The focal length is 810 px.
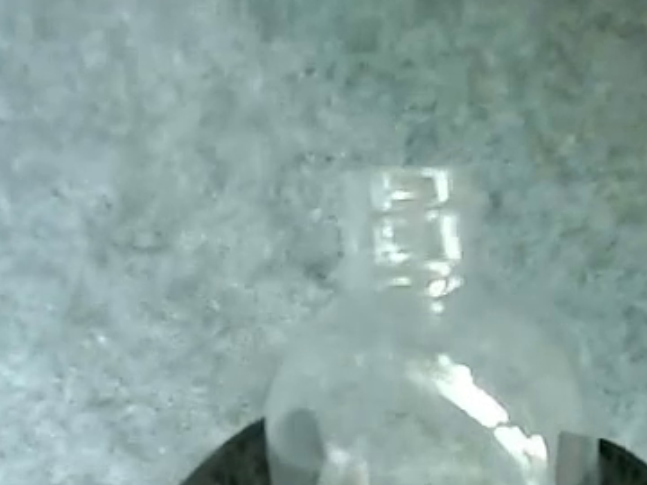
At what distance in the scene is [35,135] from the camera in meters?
0.16

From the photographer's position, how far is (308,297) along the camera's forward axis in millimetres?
165

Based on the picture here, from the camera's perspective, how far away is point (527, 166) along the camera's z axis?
174mm

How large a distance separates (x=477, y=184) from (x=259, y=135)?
0.152 feet

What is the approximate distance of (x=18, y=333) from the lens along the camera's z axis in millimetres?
159

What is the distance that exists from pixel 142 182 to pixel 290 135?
3.0 cm

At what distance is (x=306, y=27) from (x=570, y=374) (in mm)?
92

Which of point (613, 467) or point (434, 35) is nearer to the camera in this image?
point (613, 467)

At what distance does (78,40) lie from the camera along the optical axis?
16.4 cm

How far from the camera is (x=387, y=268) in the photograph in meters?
0.16

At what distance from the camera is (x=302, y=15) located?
6.69 inches

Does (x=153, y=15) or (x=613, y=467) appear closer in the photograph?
(x=613, y=467)

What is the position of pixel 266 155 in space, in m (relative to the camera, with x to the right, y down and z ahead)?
(-0.011, -0.017, 0.167)

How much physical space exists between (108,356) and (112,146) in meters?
0.04

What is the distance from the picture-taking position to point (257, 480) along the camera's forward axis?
4.47 inches

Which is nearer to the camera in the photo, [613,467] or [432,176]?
[613,467]

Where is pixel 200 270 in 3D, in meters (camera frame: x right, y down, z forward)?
(-0.024, 0.006, 0.164)

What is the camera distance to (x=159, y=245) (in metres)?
0.16

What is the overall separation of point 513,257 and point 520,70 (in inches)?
1.61

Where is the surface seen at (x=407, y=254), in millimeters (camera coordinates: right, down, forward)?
(16, 2, 160)

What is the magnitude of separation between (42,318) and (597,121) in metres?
0.12
